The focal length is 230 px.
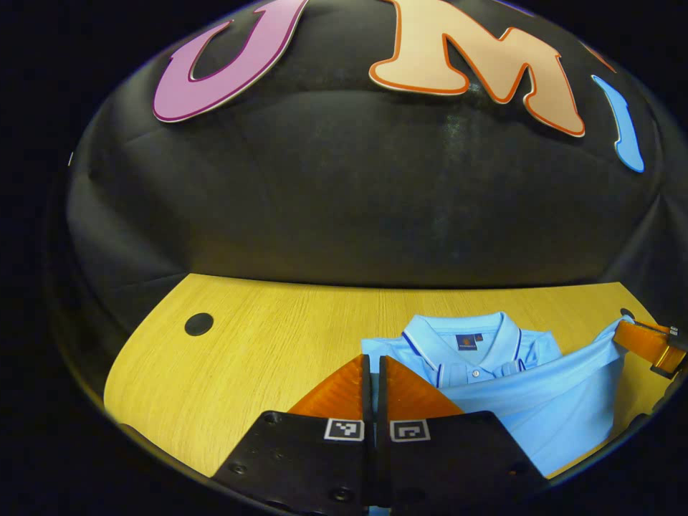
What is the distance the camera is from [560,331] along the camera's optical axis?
220mm

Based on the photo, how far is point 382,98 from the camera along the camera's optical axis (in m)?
0.18

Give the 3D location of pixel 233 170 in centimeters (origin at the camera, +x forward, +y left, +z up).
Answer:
(25.3, 14.7, 12.7)

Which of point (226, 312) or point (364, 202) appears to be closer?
point (364, 202)

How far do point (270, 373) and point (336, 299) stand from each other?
16.6 centimetres

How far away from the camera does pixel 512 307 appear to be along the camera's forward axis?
0.29 m

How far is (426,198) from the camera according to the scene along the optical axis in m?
0.25

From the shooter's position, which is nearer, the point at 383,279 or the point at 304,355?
the point at 304,355

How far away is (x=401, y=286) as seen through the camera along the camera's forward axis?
14.15 inches

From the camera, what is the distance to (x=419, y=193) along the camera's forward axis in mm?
247

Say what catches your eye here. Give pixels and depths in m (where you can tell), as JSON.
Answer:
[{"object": "wooden table", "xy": [264, 344], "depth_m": 0.276}, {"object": "light-blue polo shirt", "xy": [544, 401]}, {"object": "collar", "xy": [463, 335], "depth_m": 0.254}]

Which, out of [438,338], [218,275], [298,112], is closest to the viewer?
[298,112]

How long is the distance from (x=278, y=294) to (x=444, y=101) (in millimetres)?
382

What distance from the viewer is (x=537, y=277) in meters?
0.30

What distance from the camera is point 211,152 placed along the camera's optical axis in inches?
9.28

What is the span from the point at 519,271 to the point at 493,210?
14.7cm

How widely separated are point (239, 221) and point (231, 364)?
0.22 m

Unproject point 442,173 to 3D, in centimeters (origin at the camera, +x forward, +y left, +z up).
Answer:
(22.4, -10.8, 11.0)
